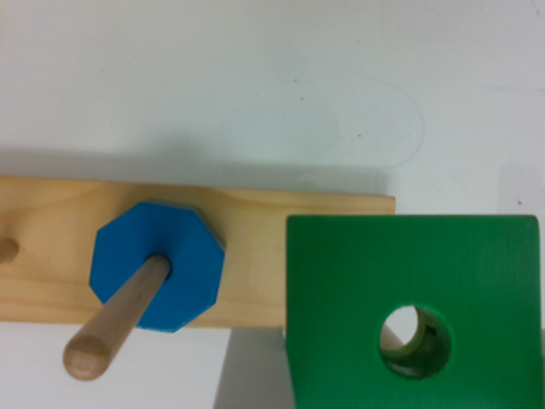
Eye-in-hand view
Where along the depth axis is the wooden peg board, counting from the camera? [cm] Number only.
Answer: 31.1
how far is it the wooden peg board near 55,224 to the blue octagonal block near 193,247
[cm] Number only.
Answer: 9.0
